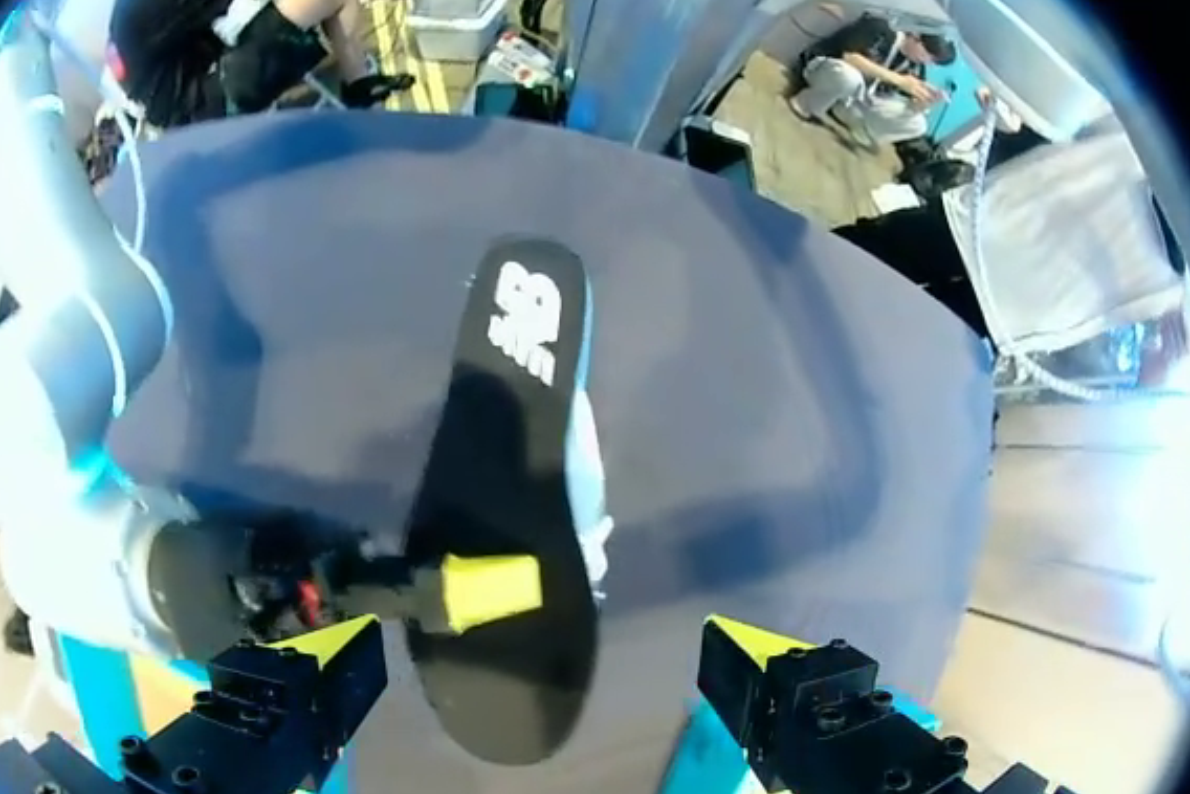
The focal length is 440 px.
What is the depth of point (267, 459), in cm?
40.4
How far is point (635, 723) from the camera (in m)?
0.442
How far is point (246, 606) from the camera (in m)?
0.125
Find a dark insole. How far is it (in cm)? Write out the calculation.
Location: (503, 686)
Opposite edges: (414, 503), (569, 500)
Apparent size = √((569 − 414)² + (503 − 500)²) = 155 px
True size ≈ 6.6 cm
Depth = focal length × true size / apparent size = 440 × 6.6 / 155 = 18.7 cm
